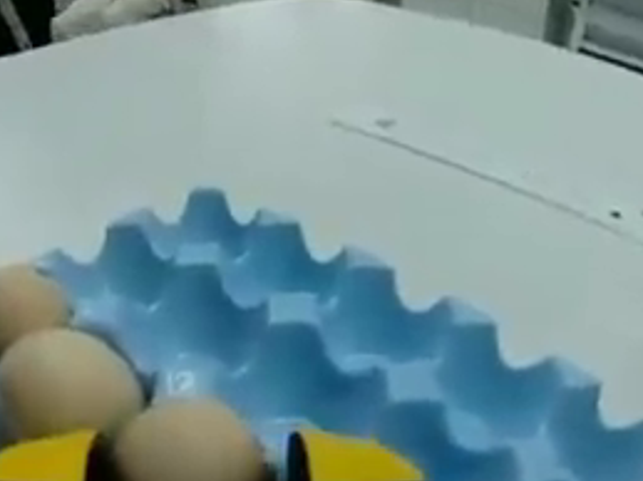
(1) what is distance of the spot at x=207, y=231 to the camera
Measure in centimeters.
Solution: 24.7
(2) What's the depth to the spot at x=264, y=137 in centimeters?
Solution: 39.0
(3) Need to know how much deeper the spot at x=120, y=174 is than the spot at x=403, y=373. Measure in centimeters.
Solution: 16.4
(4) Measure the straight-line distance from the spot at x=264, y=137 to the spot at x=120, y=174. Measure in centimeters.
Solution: 11.7
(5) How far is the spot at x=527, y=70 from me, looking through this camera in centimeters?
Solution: 65.1
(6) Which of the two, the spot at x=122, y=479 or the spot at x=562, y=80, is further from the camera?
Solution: spot at x=562, y=80
